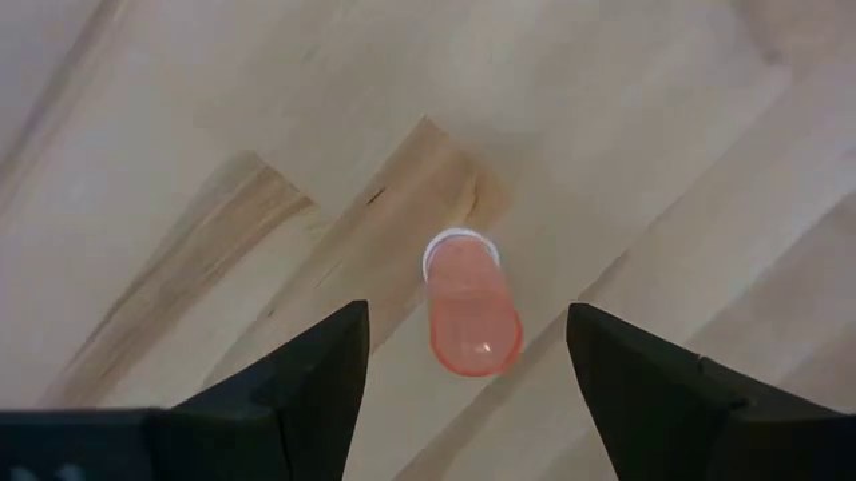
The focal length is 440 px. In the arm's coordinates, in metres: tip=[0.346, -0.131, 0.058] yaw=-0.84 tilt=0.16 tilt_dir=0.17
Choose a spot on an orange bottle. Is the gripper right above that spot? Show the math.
Orange bottle: pixel (476, 332)
Going straight down, the gripper lands at: (471, 319)
Gap right in the picture: about 0.000 m
Gap up in the picture: about 0.000 m
Picture right, in the arm's axes = (cos(yaw), sin(yaw)) = (cos(-0.84), sin(-0.84)) = (0.667, -0.745)
Picture up, in the arm's axes = (-sin(yaw), cos(yaw)) = (0.745, 0.667)
Move = gap right * picture right + gap up * picture up = 0.000 * (0.667, -0.745) + 0.000 * (0.745, 0.667) = (0.000, 0.000) m
Target = tip + move = (0.346, -0.131) + (0.000, 0.000) = (0.346, -0.131) m
Length of the move = sqrt(0.000^2 + 0.000^2) = 0.000 m
Lined up (within 0.02 m)? 0.000 < 0.02, so yes
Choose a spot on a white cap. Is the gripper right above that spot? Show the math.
White cap: pixel (452, 233)
Going straight down, the gripper lands at: (471, 319)
Gap right in the picture: about 0.001 m
Gap up in the picture: about 0.012 m
Picture right, in the arm's axes = (cos(yaw), sin(yaw)) = (cos(-0.84), sin(-0.84)) = (0.667, -0.745)
Picture up, in the arm's axes = (-sin(yaw), cos(yaw)) = (0.745, 0.667)
Move = gap right * picture right + gap up * picture up = 0.001 * (0.667, -0.745) + 0.012 * (0.745, 0.667) = (0.010, 0.007) m
Target = tip + move = (0.346, -0.131) + (0.010, 0.007) = (0.356, -0.124) m
Length of the move = sqrt(0.010^2 + 0.007^2) = 0.012 m
Lined up (within 0.02 m)? 0.012 < 0.02, so yes
